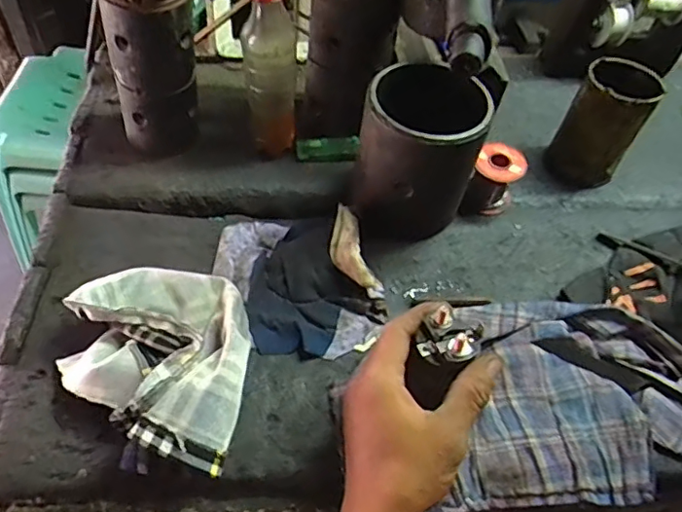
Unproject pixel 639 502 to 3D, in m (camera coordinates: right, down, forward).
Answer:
(0.226, 0.187, 0.435)

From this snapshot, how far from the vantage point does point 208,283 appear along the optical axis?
1.516 ft

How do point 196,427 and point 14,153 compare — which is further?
point 14,153

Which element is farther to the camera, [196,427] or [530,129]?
[530,129]

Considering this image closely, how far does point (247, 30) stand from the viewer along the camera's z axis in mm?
524

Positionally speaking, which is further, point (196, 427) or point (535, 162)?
point (535, 162)

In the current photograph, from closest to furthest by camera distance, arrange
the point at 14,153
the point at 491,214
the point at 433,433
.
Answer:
the point at 433,433
the point at 491,214
the point at 14,153

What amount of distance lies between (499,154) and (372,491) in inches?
14.58

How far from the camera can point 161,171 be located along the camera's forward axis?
59.4 centimetres

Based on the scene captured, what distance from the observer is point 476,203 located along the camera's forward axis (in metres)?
0.594

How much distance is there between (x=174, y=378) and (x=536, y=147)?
1.674 ft

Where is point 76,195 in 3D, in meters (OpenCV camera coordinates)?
(-0.271, -0.062, 0.560)

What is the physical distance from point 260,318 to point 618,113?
1.339ft

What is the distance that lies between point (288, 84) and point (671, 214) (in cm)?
44.7

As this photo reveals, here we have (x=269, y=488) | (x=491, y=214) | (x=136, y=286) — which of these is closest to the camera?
(x=269, y=488)

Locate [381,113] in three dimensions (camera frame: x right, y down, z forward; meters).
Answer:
(0.034, -0.121, 0.476)

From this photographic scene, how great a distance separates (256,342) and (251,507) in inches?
5.24

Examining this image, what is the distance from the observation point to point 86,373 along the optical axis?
40.6 centimetres

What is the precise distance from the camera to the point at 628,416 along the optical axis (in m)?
0.460

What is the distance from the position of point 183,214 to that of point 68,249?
0.122 meters

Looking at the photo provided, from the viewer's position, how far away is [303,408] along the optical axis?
1.486 feet

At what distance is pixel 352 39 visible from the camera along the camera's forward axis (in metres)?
0.544

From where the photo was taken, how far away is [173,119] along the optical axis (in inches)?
22.78
